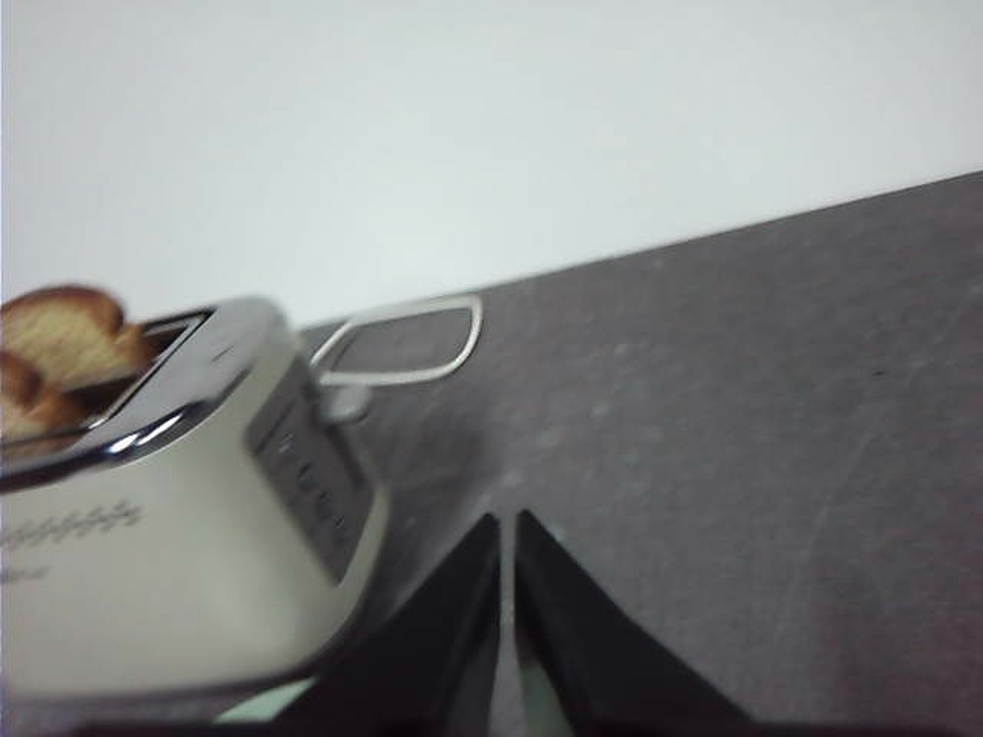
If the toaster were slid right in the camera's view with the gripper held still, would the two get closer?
yes
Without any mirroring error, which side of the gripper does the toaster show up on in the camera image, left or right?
left
